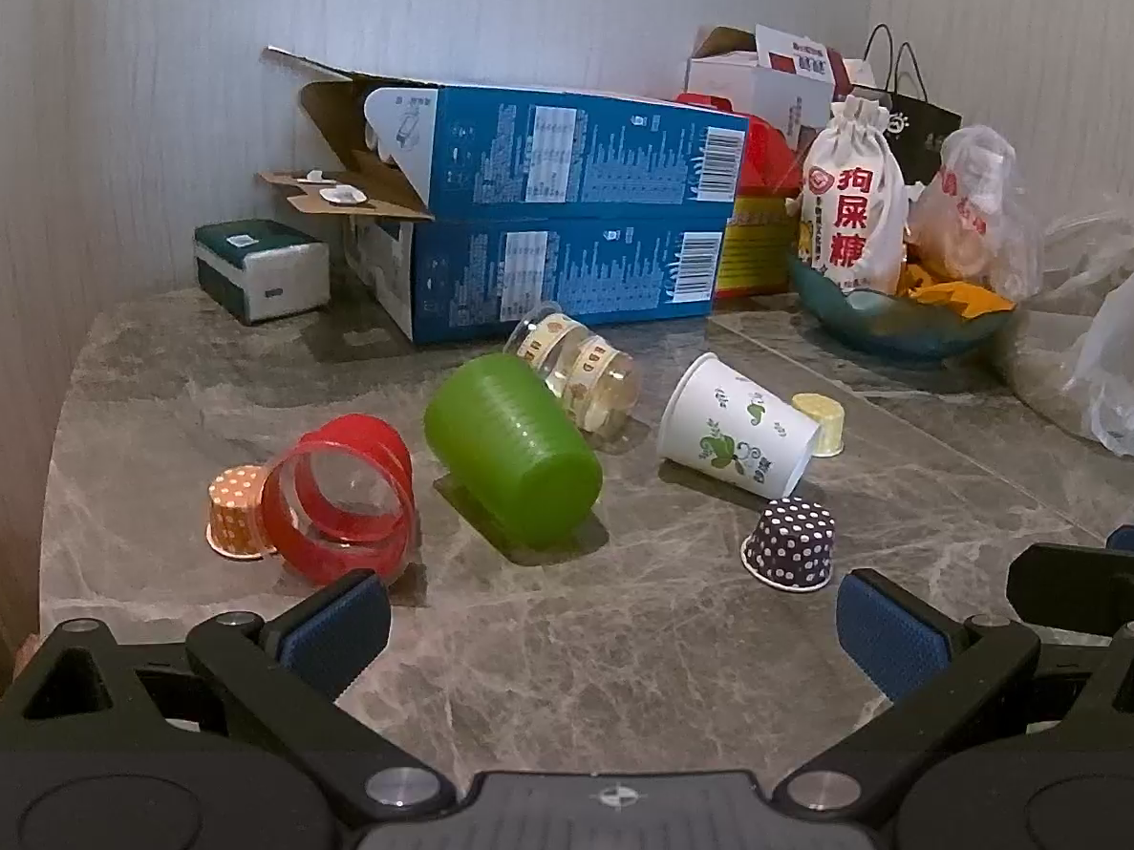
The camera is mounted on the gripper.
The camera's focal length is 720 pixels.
Operator: If I nudge the orange dotted small cup at (237, 535) away from the dark dotted small cup at (789, 552), which way does it travel in the photo, left or right?
Robot: left
Operator: Tallying items from right to left across the image, does the orange dotted small cup at (237, 535) get tallied before the dark dotted small cup at (789, 552)?
Robot: no
